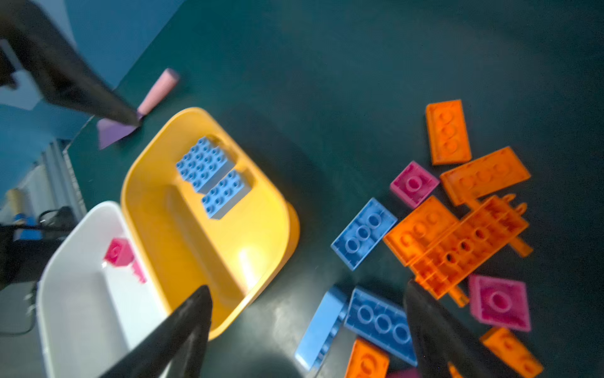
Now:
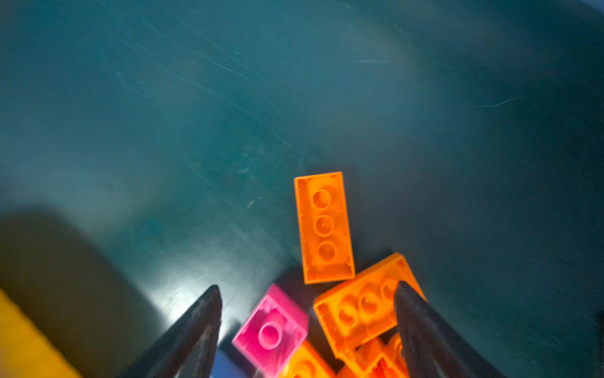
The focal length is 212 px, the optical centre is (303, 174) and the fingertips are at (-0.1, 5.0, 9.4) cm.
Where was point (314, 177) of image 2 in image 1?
[439, 105]
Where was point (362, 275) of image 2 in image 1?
[476, 160]
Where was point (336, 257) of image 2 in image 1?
[457, 151]
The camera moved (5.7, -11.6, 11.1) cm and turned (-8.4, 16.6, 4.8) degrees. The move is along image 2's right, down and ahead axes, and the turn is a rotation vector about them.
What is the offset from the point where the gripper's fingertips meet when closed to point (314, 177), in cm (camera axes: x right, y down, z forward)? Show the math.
Same point in image 1: (439, 105)
Lens distortion: small, but non-square pixels can throw off triangulation
Depth ~ 14.0 cm
Right of the camera = (x - centre x) * depth / focal length = (314 - 303) * 14.0 / 212 = 0.7 cm
Down from the camera = (y - centre y) * depth / focal length = (177 - 174) * 14.0 / 212 = 0.2 cm
From the fingertips = (right, down, depth) - fingertips = (0.7, 0.2, 14.0) - (-0.1, 5.0, 9.4) = (0.8, -4.8, 4.6) cm
If I closed now, would that point be between the fingertips? no
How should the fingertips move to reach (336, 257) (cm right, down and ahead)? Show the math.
Same point in image 1: (457, 151)
Lens distortion: small
Corrected for the turn = (457, 151) rotated by (8.4, -16.6, -4.8) degrees = (377, 115)
Shift in y = 115 - 257 = -142 px
Pixels from centre = 115 - 174 = -59 px
Depth = (focal length * move down - pixels from centre * move ahead) / shift = (212 * (-11.6) - (-59) * 11.1) / (-142) = (-2459.2 - (-654.9)) / (-142) = -1804.3 / (-142) = 12.7 cm
Right of the camera ~ 2.0 cm
Down from the camera ~ 4.7 cm
From the fingertips = (right, down, depth) - fingertips = (2.0, 4.7, 12.7) - (-0.1, 5.0, 9.4) = (2.1, -0.3, 3.3) cm
If I closed now, would that point be between the fingertips? no
